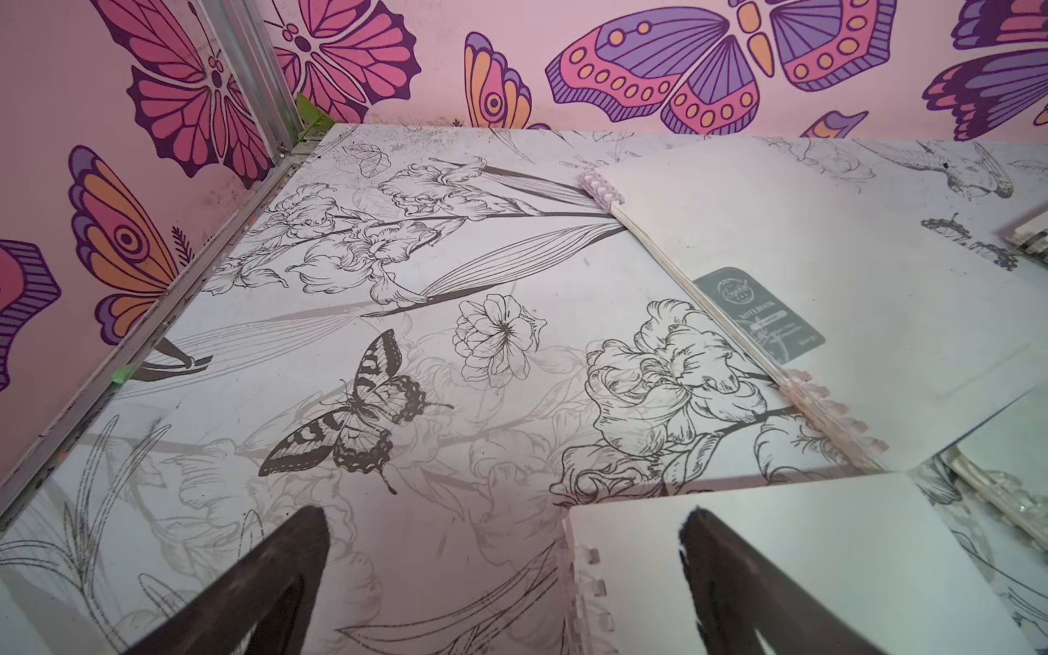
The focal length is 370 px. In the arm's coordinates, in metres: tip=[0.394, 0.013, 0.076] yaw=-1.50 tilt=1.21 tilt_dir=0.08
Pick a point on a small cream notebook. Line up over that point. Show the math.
Small cream notebook: pixel (851, 539)
Spot straight below the gripper: (509, 579)
Error right in the picture ≈ 0.141 m
Error up in the picture ≈ 0.013 m
Picture right, in the arm's axes = (cos(yaw), sin(yaw)) = (cos(-1.50), sin(-1.50)) = (0.071, -0.997)
Picture up, in the arm's axes = (-sin(yaw), cos(yaw)) = (0.997, 0.071)
Move = error right × picture right + error up × picture up = 0.141 × (0.071, -0.997) + 0.013 × (0.997, 0.071) = (0.023, -0.140) m
Goal = tip + move = (0.394, 0.013) + (0.023, -0.140) = (0.417, -0.127) m
Length of the move = √(0.023² + (-0.140)²) = 0.142 m
Already lined up (within 0.02 m)? 0.142 ≥ 0.02, so no
